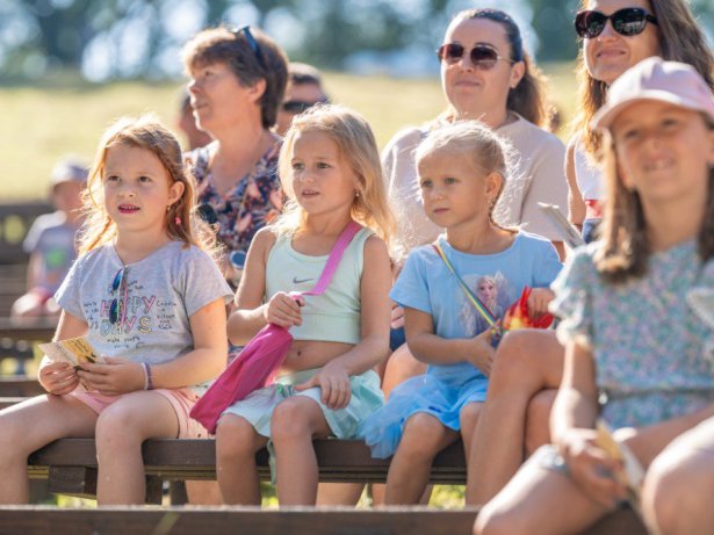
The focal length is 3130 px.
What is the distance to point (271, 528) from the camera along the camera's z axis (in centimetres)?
730

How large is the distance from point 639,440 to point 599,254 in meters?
0.60

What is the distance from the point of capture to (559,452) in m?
7.12

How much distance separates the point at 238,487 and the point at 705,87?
2.78 metres

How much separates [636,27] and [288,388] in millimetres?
1769

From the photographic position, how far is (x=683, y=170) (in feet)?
23.5

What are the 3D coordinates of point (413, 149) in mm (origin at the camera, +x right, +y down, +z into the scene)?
(224, -467, 12320)

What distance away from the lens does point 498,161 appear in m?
10.1

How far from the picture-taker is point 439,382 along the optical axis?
982 cm

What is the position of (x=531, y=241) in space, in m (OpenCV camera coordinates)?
(0.56, -0.08, 10.01)

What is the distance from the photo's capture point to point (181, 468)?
10.1 metres

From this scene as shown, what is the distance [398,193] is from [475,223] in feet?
7.79

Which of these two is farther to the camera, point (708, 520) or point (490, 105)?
point (490, 105)

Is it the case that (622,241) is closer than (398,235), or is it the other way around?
(622,241)

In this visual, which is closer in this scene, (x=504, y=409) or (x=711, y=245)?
(x=711, y=245)

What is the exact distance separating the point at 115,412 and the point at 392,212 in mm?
1554

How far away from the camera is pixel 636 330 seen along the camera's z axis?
24.0ft

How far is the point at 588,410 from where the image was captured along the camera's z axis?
736cm

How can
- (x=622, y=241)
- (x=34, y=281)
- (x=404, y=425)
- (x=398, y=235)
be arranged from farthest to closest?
(x=34, y=281)
(x=398, y=235)
(x=404, y=425)
(x=622, y=241)

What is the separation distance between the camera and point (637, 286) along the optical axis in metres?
7.36

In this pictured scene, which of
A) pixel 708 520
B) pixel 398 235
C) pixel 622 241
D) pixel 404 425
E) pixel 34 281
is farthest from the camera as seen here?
pixel 34 281

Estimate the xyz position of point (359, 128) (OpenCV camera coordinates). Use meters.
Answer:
(0.01, -0.47, 10.64)

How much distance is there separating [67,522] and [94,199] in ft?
12.2
